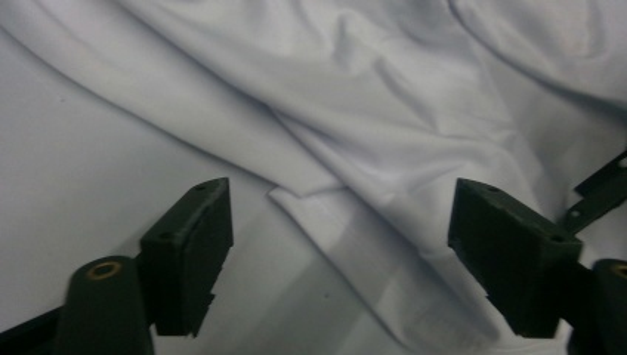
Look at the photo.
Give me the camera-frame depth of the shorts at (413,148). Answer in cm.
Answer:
It's about 13.0 centimeters away.
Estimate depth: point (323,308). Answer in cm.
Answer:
It's about 11.5 centimeters away.
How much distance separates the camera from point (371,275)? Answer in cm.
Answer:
12.3 centimeters, roughly.
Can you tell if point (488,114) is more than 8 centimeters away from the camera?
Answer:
Yes
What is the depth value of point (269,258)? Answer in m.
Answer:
0.118 meters.
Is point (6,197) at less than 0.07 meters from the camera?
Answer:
No
